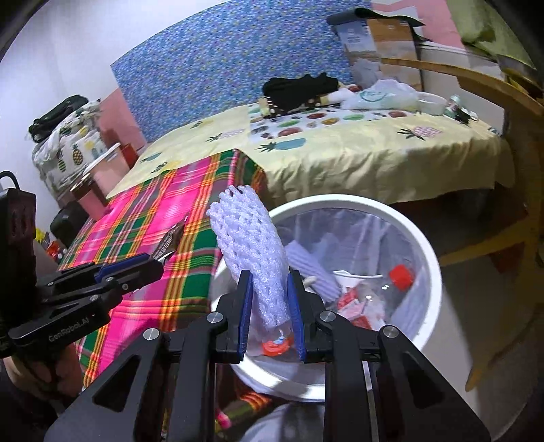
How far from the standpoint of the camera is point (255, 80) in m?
1.136

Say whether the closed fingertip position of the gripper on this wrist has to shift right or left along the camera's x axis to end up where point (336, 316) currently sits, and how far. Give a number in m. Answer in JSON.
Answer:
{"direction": "right", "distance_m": 0.027}

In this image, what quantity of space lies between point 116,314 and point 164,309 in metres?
0.093

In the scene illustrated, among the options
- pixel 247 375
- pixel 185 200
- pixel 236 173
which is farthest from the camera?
pixel 236 173

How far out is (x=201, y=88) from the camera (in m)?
1.159

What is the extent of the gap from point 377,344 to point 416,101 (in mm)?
1016

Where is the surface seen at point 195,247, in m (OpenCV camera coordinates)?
(-0.098, 0.030, 0.280)

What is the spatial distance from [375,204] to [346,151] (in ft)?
1.136

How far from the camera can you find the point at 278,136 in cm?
71.3

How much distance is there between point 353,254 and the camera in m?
0.287

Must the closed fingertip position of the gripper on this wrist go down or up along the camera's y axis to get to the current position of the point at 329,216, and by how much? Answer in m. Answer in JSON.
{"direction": "up", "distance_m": 0.049}

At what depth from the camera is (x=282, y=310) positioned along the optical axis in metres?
0.108

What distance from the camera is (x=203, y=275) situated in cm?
23.9

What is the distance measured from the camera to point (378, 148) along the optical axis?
493 millimetres

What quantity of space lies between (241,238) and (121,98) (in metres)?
1.781

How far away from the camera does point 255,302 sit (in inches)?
4.39

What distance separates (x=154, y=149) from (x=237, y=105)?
626mm

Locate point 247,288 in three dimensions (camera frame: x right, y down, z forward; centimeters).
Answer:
(-0.9, 3.1, 10.1)

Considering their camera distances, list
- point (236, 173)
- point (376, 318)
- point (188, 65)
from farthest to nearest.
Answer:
point (188, 65) > point (236, 173) > point (376, 318)

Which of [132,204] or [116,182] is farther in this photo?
[116,182]

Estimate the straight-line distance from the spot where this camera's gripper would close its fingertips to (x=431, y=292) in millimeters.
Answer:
149

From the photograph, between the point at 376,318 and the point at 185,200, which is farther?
the point at 185,200

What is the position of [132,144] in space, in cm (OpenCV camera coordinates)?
(-110.8, -66.9, 137.8)

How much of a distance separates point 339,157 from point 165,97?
1.353m

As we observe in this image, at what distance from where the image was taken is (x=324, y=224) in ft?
0.951

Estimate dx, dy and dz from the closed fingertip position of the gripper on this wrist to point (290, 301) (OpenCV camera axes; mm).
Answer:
(11, 0, -33)

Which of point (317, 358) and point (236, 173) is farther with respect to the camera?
point (236, 173)
